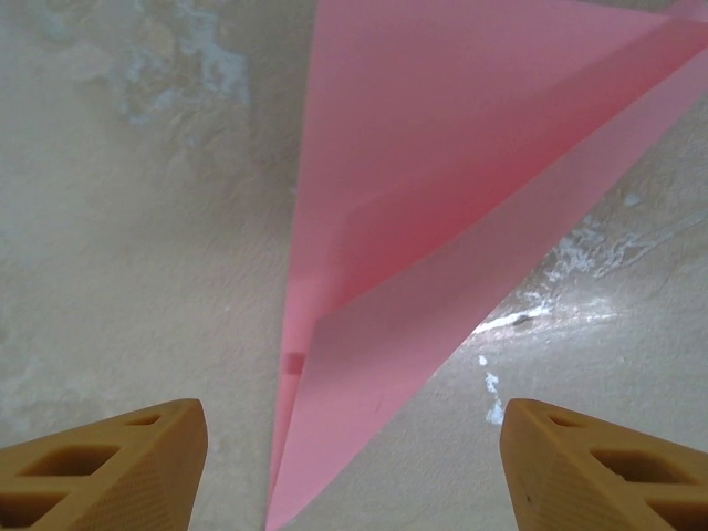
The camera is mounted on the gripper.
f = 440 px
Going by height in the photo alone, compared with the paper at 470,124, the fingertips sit lower.
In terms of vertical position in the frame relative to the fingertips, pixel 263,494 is further down.
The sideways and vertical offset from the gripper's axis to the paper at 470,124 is 3.0 centimetres to the right and 5.4 centimetres up.
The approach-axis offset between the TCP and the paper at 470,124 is 4.9 centimetres.
